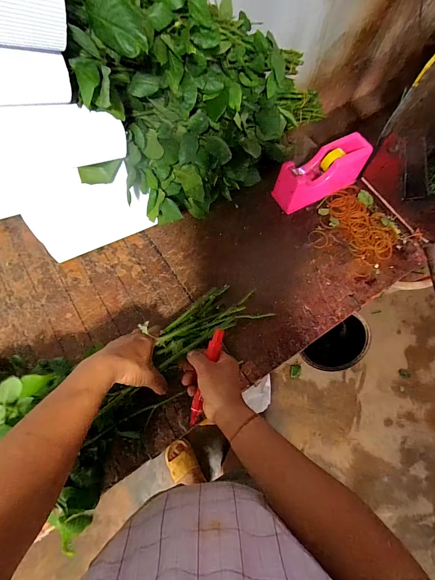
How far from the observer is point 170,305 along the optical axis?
0.549m

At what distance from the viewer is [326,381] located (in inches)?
49.22

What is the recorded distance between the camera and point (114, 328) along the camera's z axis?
0.531m

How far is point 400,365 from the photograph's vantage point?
4.182 ft

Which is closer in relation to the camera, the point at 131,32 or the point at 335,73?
the point at 131,32

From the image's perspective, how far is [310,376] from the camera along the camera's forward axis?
126.7 cm

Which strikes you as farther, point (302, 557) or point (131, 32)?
point (131, 32)

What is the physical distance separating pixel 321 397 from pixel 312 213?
3.012 feet

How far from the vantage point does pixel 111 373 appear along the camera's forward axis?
34.9 cm

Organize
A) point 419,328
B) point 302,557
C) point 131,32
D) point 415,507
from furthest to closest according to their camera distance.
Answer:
point 419,328, point 415,507, point 131,32, point 302,557

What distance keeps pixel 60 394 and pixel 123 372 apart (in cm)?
8.3

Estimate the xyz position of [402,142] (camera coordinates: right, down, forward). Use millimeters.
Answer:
(353, -281, 538)

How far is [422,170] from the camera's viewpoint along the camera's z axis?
1.745 ft

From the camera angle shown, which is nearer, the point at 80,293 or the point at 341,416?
the point at 80,293

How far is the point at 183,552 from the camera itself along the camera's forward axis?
0.258m

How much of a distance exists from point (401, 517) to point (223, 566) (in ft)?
4.007

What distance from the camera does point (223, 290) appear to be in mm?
551

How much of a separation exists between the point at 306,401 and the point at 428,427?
20.62 inches

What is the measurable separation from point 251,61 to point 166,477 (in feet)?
4.365

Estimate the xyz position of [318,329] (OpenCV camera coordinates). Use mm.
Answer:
(193, 76, 540)

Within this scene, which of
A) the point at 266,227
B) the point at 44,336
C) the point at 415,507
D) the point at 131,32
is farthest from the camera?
the point at 415,507

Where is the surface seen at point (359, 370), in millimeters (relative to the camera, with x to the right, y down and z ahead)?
(632, 359, 1254)

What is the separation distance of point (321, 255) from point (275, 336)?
205mm
